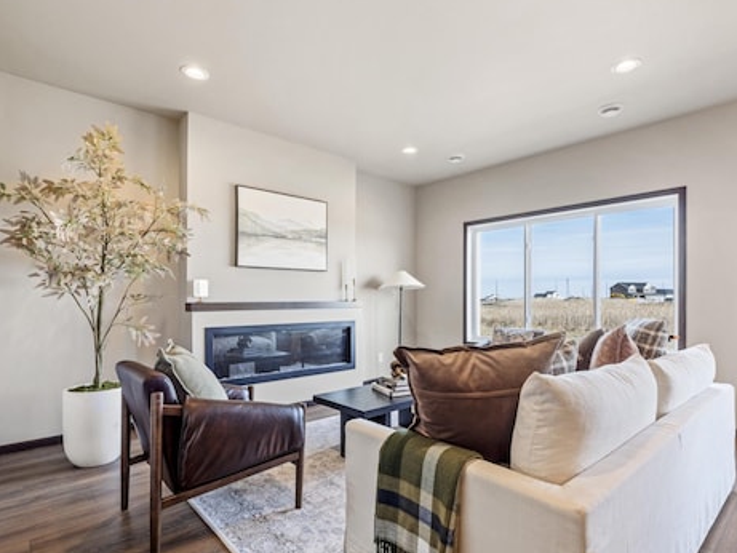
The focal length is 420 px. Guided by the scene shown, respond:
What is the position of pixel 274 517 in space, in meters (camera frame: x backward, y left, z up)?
(-2.06, 0.46, -1.20)

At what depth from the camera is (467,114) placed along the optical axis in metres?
3.59

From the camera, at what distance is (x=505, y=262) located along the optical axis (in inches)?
198

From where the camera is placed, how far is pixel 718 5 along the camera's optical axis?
7.23ft

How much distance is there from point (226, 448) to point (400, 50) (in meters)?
2.47

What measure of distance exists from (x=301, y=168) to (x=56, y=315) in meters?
2.42

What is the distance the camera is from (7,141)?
3048 mm

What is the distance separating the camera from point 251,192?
12.8 feet

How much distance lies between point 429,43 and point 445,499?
2.50 metres

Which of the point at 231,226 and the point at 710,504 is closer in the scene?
the point at 710,504

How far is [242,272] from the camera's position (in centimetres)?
386

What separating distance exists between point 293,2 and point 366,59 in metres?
0.65

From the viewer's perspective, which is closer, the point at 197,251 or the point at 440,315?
the point at 197,251

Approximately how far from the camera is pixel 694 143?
11.4 feet

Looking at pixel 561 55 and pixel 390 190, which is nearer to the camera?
pixel 561 55

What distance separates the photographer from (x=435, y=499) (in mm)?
1218

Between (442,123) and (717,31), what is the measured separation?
1924 millimetres

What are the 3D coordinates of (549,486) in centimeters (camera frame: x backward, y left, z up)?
(-107, -47, -55)

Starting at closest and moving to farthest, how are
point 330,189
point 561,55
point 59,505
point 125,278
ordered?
point 59,505, point 561,55, point 125,278, point 330,189

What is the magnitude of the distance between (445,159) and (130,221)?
3.24 m

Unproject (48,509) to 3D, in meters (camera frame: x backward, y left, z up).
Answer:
(-2.19, 1.65, -1.21)

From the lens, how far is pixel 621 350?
211 centimetres

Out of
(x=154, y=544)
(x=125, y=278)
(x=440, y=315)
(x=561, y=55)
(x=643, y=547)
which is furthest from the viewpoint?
(x=440, y=315)
